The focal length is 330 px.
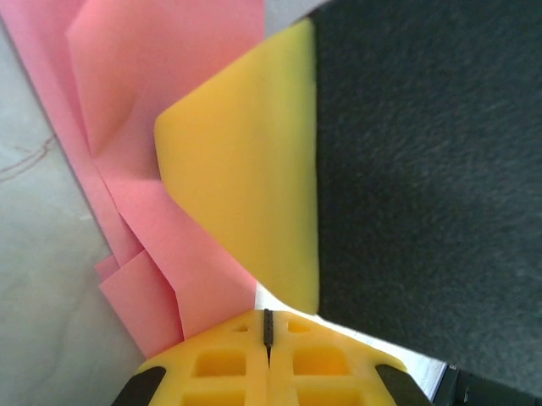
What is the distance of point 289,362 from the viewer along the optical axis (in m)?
0.06

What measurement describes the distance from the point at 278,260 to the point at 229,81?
0.02m

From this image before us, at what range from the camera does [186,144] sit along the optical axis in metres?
0.05

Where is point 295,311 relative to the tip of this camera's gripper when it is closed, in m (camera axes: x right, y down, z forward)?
(0.009, 0.000, 0.015)

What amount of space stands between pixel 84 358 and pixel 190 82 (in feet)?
0.19

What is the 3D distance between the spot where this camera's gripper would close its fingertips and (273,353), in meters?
0.03

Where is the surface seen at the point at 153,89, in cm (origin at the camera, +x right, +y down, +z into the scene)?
(-2.1, -2.2, 6.3)

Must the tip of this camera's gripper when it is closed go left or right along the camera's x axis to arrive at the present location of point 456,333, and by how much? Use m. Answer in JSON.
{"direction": "right", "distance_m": 0.020}

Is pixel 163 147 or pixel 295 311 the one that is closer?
pixel 163 147

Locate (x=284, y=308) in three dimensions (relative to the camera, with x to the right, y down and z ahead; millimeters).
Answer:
(6, 33, 106)

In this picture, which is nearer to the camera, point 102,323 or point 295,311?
point 102,323

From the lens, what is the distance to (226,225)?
1.95 inches

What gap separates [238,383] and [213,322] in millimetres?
25

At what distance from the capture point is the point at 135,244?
0.07 m

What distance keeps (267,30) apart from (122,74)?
0.141 ft

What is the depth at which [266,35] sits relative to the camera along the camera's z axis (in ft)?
0.28

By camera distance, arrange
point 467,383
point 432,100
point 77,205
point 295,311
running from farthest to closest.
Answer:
point 467,383 > point 295,311 > point 77,205 > point 432,100

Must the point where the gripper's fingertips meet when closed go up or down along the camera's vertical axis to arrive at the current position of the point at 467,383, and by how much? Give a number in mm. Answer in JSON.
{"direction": "down", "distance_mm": 137}

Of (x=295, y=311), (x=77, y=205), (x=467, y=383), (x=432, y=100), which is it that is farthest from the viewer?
(x=467, y=383)

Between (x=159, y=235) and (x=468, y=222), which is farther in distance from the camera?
(x=159, y=235)

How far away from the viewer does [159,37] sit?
0.06 metres

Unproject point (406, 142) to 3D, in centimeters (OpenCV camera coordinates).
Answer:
(1.3, -0.6, 3.2)

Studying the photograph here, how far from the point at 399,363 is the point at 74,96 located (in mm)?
75

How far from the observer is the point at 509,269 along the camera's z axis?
32mm

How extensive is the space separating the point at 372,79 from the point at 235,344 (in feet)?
0.20

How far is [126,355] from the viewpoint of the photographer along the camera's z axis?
0.07 m

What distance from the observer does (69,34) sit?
5.2 centimetres
